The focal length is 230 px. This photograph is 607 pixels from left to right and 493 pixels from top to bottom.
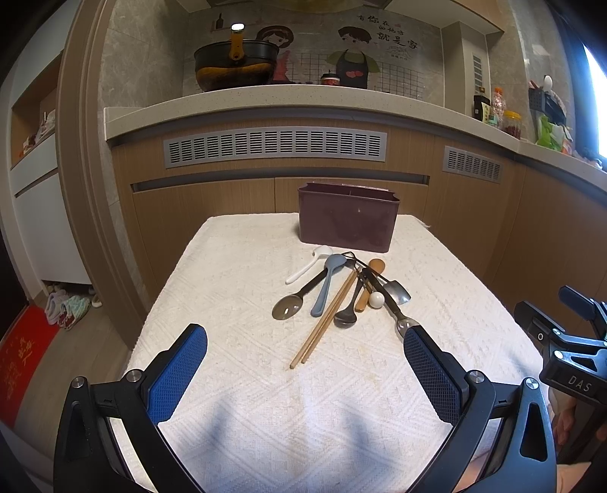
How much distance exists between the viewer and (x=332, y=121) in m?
0.500

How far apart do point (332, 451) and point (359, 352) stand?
0.117 meters

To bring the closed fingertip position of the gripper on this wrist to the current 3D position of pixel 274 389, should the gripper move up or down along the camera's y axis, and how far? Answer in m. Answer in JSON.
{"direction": "down", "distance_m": 0.092}

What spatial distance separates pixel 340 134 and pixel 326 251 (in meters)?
0.317

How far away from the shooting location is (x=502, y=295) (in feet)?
2.201

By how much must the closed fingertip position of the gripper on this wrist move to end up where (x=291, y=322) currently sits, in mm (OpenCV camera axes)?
(-16, 46, 146)

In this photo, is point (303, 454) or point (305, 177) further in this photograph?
point (305, 177)

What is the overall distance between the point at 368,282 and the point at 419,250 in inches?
7.10

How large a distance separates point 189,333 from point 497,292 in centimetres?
104.1

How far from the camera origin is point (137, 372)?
64 millimetres

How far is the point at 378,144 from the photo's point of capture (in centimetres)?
53.3

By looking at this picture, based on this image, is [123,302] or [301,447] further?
[123,302]

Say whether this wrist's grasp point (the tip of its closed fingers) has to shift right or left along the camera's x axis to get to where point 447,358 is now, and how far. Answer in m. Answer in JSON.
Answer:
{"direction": "right", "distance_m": 0.057}

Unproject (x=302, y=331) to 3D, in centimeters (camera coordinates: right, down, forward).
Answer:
(-0.2, 8.8, 26.5)

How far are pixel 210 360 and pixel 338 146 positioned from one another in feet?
1.739

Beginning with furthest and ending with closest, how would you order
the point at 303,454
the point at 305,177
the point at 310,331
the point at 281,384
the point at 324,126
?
the point at 305,177 → the point at 324,126 → the point at 310,331 → the point at 281,384 → the point at 303,454

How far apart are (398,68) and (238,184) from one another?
103.5 cm

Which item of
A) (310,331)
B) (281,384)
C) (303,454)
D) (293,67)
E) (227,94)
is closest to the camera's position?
(303,454)

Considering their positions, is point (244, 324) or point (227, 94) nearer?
point (244, 324)

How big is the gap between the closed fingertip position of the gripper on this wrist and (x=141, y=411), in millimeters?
99

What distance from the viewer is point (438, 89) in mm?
866

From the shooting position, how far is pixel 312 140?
522mm

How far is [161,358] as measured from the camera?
0.246 feet

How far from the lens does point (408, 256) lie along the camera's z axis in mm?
418

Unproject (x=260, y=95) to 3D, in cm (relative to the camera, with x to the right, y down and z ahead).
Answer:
(-10.2, -37.0, 43.7)

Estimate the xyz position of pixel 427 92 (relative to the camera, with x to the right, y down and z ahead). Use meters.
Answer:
(0.650, -0.867, 0.883)

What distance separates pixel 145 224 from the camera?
0.594 meters
